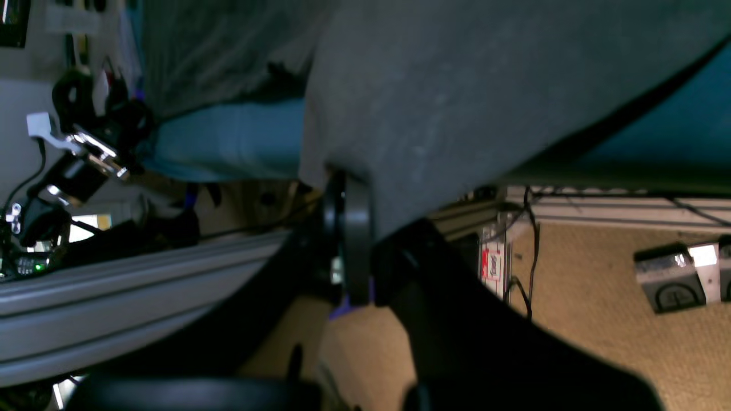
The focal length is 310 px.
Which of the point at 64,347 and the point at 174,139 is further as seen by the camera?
the point at 174,139

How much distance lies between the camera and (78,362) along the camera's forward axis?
210mm

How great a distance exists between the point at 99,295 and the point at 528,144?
29.0 centimetres

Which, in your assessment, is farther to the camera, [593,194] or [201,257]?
[593,194]

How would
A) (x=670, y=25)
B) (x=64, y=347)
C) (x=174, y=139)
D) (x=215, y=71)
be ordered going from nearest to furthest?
(x=670, y=25)
(x=64, y=347)
(x=215, y=71)
(x=174, y=139)

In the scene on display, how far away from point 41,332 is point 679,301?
35.58 inches

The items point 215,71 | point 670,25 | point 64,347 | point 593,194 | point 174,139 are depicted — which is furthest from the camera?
point 593,194

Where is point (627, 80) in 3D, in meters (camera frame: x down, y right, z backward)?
(-0.034, 0.072, -0.085)

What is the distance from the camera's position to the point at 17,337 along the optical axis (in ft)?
0.640

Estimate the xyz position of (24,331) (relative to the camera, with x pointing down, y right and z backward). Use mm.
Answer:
(81, -220, -197)

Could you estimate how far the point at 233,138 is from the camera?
0.295 m

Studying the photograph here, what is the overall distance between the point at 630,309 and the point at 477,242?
1.117 feet

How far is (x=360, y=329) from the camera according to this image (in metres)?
1.268

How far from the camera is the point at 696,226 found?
551 mm

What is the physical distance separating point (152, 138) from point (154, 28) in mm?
144

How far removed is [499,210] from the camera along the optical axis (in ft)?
2.469

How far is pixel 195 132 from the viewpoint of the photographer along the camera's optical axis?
13.84 inches

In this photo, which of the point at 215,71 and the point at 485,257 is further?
the point at 485,257

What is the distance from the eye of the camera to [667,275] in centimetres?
59.3

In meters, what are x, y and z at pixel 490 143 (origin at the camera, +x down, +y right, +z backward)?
(-0.018, 0.036, -0.091)

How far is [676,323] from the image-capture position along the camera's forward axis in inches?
24.31

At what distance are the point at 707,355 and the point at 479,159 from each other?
85.6cm

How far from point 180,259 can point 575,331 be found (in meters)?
0.851
